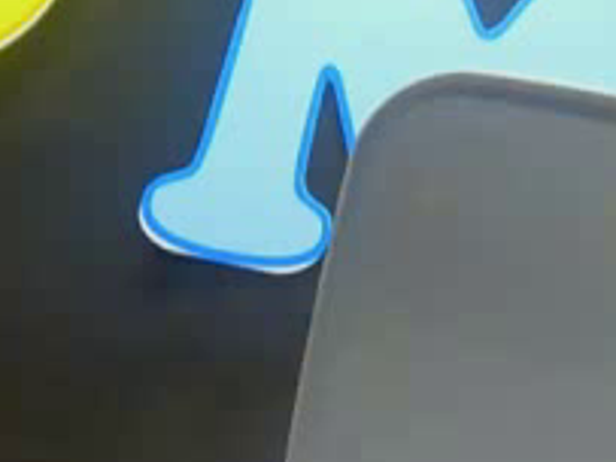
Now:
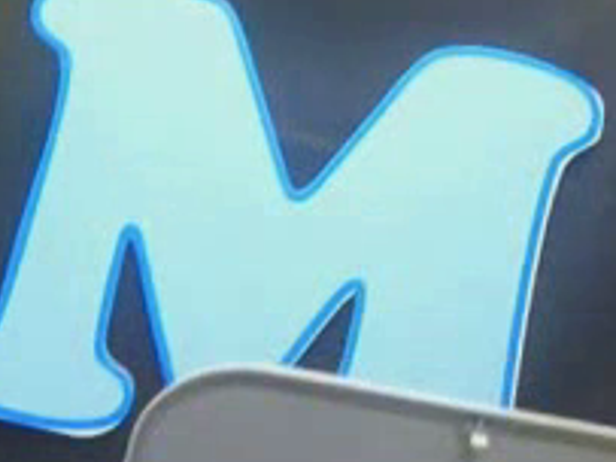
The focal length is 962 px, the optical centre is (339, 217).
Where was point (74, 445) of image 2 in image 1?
[275, 280]
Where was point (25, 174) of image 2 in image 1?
[227, 24]
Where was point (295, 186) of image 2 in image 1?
[486, 26]
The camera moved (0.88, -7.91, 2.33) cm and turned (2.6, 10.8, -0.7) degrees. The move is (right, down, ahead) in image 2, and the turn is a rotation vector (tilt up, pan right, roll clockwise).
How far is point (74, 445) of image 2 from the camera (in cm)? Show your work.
Same point in image 1: (275, 280)
Lens distortion: too large to triangulate
Depth by eye ≈ 52.3 cm
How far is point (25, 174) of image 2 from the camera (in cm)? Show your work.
Same point in image 1: (227, 24)
Lens distortion: too large to triangulate
Depth by eye ≈ 54.0 cm
